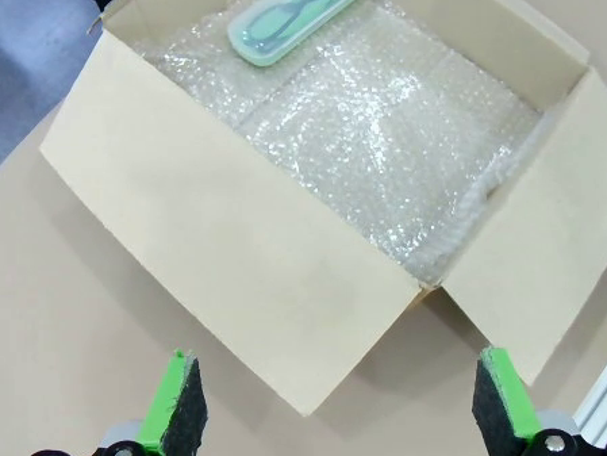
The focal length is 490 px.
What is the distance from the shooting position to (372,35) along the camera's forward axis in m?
0.477

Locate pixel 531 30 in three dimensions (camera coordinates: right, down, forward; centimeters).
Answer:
(20.4, -17.8, 38.2)

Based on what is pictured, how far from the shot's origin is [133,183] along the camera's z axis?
0.373 meters

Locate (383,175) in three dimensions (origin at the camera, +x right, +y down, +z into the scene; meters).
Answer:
(0.071, -0.047, 0.434)

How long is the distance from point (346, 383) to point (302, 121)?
239 millimetres

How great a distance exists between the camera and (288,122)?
45.0 cm

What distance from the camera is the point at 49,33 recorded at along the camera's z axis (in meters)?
1.635

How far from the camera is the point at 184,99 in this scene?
358 millimetres

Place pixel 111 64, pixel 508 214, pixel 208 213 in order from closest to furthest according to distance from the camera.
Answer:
pixel 508 214, pixel 208 213, pixel 111 64

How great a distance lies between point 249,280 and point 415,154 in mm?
200

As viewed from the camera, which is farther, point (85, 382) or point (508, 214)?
point (85, 382)

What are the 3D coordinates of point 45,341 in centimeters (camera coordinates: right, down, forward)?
(-24.2, 10.6, 40.8)

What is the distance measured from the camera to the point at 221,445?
38.0cm

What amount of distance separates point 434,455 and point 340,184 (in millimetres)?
250

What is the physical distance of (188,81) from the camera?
1.515 feet

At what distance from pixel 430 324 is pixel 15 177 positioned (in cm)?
43.8

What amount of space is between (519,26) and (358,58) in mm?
162

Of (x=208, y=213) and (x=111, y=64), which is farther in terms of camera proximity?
(x=111, y=64)

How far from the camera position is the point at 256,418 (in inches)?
15.21

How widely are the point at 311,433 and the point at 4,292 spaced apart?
323 mm

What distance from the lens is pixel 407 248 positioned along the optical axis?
41.3 cm

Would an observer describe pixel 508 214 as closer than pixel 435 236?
Yes

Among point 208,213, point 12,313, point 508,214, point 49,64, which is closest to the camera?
point 508,214
